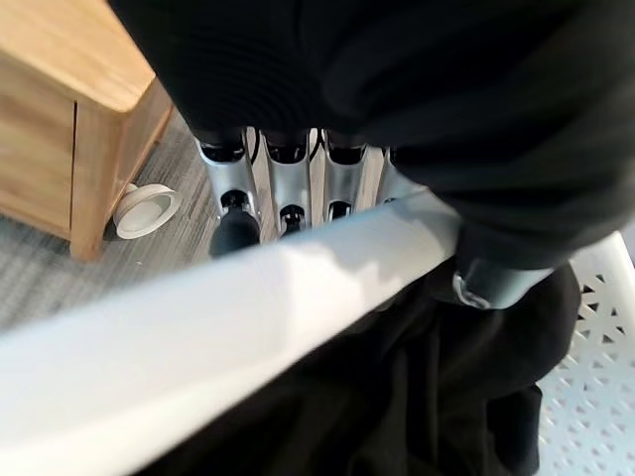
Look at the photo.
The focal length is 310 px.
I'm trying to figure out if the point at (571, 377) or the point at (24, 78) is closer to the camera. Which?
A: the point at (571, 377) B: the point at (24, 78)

A

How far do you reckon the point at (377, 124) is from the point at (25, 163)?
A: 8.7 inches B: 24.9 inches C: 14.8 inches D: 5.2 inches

B

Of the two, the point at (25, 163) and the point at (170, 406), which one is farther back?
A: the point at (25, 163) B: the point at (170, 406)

A

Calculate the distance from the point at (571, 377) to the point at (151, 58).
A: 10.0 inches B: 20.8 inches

A

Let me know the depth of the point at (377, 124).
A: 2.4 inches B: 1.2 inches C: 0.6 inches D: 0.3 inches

A

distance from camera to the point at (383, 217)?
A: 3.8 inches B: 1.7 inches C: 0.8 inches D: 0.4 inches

A

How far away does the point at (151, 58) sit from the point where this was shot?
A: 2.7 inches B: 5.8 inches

A

